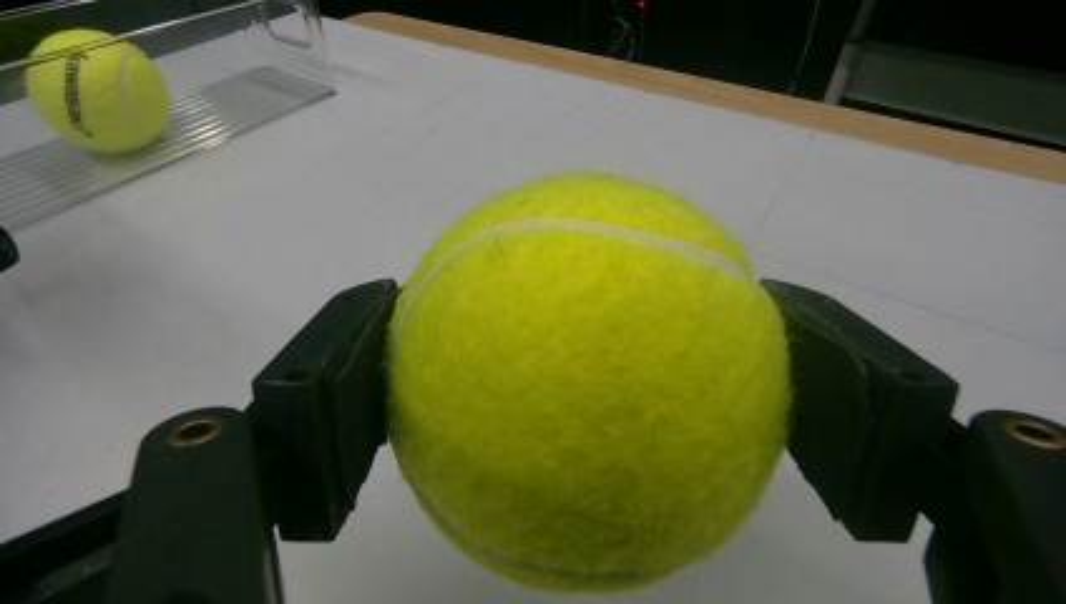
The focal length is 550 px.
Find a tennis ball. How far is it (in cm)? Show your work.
Location: (99, 94)
Opposite edges: (75, 143), (119, 44)
Size in pixels = sqrt((119 - 75)^2 + (143 - 44)^2) = 108 px
True size ≈ 5.7 cm
Distance from the camera = focal length * true size / size in pixels = 550 * 5.7 / 108 = 29.0 cm
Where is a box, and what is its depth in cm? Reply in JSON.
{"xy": [235, 51], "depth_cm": 33.4}
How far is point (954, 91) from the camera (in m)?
1.307
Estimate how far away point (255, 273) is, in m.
0.253
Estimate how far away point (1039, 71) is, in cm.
121.6
